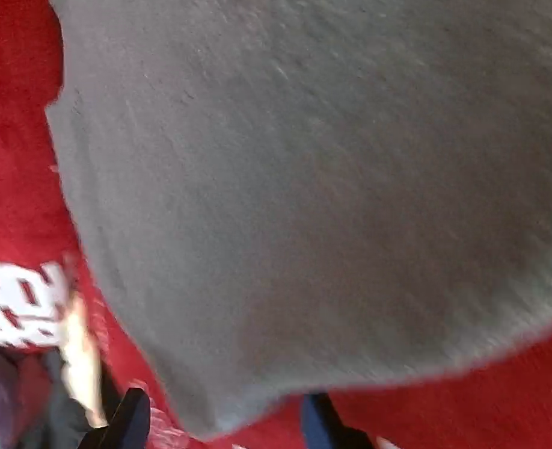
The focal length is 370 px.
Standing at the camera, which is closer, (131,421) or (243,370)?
(131,421)

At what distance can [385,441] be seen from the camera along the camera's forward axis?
102mm

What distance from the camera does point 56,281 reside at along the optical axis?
514 millimetres

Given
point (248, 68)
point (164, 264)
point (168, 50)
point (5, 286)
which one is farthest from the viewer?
point (5, 286)

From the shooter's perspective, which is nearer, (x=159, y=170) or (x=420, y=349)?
(x=420, y=349)

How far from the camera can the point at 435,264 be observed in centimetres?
6.5

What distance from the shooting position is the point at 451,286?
0.063 meters

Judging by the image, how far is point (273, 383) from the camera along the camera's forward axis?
12.3 cm

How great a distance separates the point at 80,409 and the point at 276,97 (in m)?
0.849

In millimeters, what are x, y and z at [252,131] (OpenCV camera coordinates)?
(-6, -24, 93)

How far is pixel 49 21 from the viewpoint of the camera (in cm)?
21.7

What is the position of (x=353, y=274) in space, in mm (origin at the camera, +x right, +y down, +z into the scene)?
(18, 11, 82)

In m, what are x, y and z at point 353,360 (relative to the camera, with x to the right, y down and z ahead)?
(0.020, 0.033, 0.088)

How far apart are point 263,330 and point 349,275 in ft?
0.151

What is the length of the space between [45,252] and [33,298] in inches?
5.67

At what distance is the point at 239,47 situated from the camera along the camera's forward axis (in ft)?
0.283

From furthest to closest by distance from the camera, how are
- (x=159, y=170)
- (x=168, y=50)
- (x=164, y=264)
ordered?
(x=164, y=264) → (x=159, y=170) → (x=168, y=50)

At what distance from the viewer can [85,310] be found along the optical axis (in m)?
0.611

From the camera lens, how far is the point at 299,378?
11.0cm

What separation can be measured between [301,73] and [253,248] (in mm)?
53

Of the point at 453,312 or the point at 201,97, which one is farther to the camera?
the point at 201,97

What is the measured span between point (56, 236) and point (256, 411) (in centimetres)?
41.6

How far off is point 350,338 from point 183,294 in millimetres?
89
